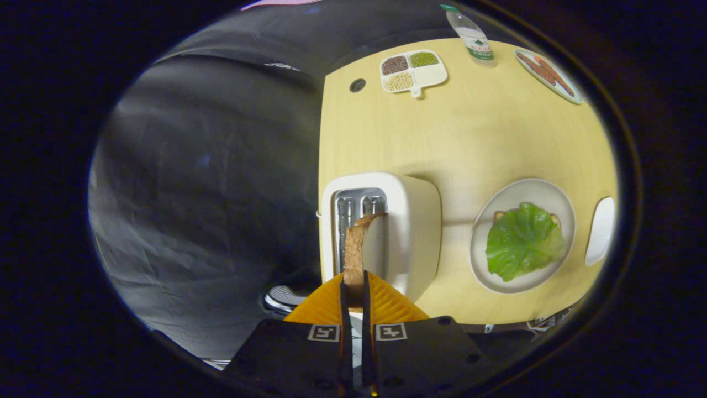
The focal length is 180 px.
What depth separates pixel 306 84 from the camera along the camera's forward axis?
1.824 feet

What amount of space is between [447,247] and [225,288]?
0.794 meters

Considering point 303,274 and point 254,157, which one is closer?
point 254,157

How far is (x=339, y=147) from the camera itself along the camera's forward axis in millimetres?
458

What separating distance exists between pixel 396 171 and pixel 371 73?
13.72 inches

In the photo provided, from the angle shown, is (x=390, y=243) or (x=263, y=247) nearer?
(x=390, y=243)

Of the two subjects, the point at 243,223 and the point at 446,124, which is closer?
the point at 446,124

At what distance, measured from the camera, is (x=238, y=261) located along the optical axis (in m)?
0.554

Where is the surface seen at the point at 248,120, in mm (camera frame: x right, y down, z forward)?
(-379, -340, 472)

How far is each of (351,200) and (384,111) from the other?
11.74 inches

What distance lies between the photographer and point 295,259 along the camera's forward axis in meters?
0.746

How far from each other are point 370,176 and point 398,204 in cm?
4.8

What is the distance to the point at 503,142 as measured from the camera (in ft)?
0.723

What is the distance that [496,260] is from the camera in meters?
0.214

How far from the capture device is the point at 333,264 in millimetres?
231

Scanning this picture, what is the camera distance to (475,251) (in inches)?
9.79

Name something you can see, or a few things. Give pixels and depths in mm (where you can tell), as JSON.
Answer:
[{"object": "toaster", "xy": [420, 229], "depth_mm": 198}, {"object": "four-part dish", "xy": [414, 72]}, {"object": "pale wood-grain counter", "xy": [469, 143], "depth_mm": 263}]

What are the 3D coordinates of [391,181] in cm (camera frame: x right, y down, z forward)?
(3.4, -2.9, 18.0)
